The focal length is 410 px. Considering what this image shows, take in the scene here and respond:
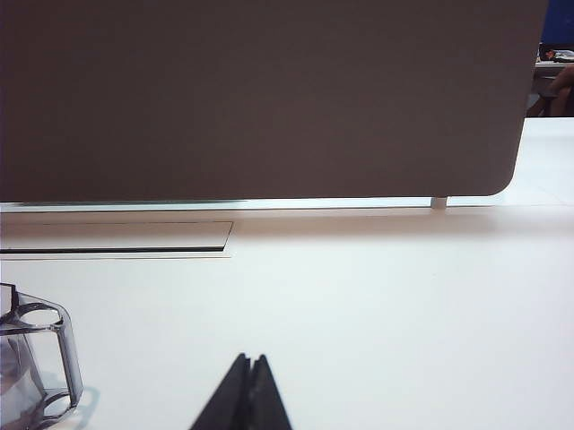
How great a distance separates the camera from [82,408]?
0.31 meters

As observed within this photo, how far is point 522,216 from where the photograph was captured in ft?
2.05

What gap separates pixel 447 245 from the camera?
0.54 meters

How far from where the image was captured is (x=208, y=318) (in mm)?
404

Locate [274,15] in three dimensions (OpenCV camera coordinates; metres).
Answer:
(-0.022, -0.251, 0.519)

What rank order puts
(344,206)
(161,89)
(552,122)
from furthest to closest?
(552,122), (344,206), (161,89)

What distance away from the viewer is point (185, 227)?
1.968 feet

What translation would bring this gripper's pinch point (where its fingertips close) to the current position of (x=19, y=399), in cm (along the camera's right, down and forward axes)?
(-16.5, 8.2, 16.4)

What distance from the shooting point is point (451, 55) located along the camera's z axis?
541 mm

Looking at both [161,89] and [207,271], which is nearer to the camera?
[207,271]

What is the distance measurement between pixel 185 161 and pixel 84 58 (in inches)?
7.31

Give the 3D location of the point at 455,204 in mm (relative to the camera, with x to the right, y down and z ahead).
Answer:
(268, -15, 672)

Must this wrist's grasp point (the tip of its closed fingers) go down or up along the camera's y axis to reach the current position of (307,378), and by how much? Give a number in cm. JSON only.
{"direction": "down", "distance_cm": 9.6}

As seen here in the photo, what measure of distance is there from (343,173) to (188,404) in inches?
15.99

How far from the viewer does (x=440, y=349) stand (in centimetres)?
35.8

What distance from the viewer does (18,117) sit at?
58.4cm

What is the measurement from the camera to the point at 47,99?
57.2 centimetres

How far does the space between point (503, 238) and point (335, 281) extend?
10.16 inches

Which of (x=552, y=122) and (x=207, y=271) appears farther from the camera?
(x=552, y=122)

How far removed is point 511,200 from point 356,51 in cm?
37.1

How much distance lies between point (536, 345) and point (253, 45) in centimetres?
46.4

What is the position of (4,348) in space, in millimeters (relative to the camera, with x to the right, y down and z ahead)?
(-174, 82, 246)

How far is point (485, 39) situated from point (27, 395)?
23.89 inches

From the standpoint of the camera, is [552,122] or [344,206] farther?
[552,122]

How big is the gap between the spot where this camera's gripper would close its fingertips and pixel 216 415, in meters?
0.02

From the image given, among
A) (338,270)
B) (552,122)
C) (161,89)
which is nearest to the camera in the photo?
(338,270)

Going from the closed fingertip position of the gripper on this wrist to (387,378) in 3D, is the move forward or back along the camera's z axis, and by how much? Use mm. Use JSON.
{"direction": "forward", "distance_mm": 232}
